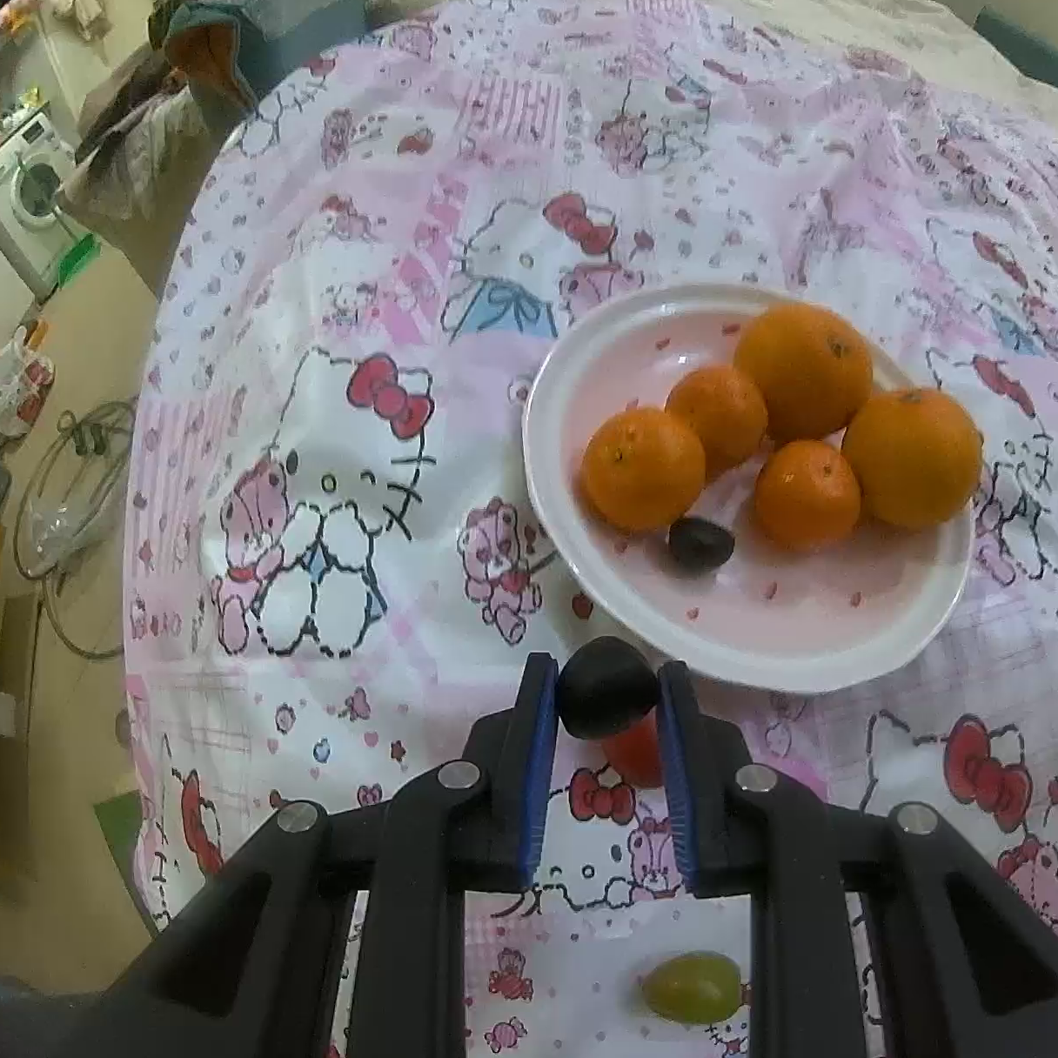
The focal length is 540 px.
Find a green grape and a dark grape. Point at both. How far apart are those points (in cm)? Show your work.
Green grape: at (691, 987), depth ≈ 12.4 cm
Dark grape: at (606, 697), depth ≈ 11.2 cm
Difference across the image ≈ 11.1 cm
Depth difference = 12.4 - 11.2 = 1.2 cm
Straight-line distance = sqrt(difference across the image^2 + depth difference^2) = sqrt(11.1^2 + 1.2^2) = 11.2 cm
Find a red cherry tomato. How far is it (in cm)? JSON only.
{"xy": [635, 748], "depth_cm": 16.0}
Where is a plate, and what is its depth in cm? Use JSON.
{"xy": [828, 652], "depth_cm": 17.7}
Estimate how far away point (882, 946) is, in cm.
5.1
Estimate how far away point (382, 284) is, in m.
0.237
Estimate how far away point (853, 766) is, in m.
0.177
